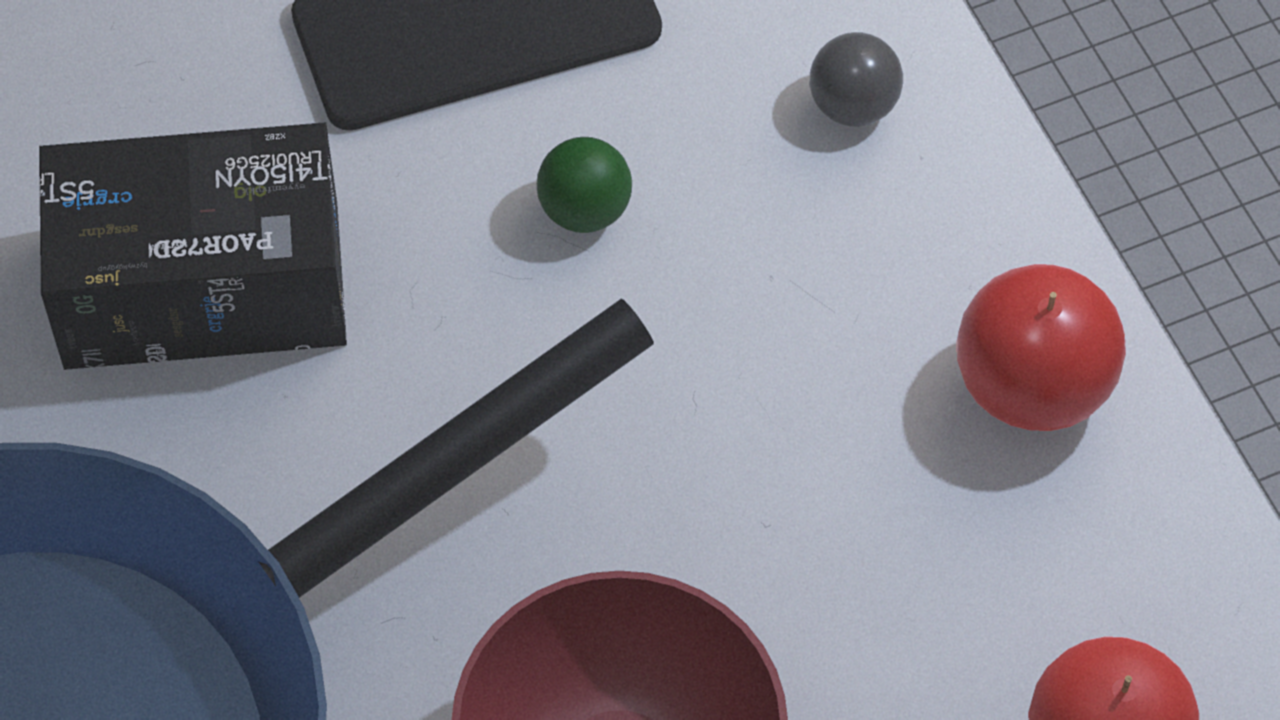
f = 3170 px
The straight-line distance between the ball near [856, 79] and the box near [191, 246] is 0.29 m.
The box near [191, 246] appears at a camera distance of 1.25 m.
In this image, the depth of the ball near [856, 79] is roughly 1.32 m.
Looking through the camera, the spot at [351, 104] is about 1.35 m away.
